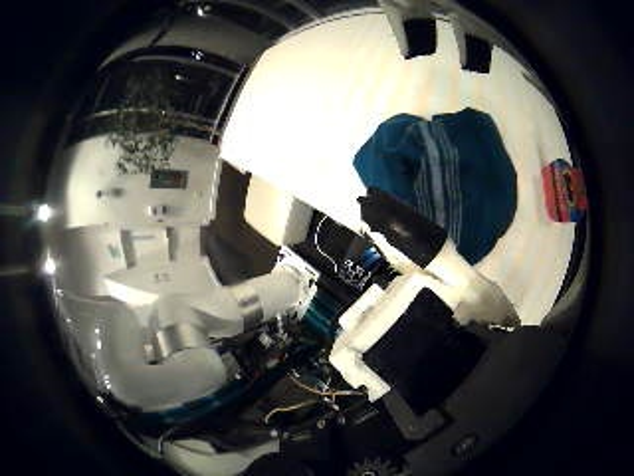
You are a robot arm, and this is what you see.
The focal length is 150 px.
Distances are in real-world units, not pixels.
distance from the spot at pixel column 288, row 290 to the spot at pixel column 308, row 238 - 89 centimeters
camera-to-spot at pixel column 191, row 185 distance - 229 centimeters
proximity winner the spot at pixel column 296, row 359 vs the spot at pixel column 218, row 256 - the spot at pixel column 296, row 359
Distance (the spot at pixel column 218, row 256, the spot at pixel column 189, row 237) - 97 centimeters
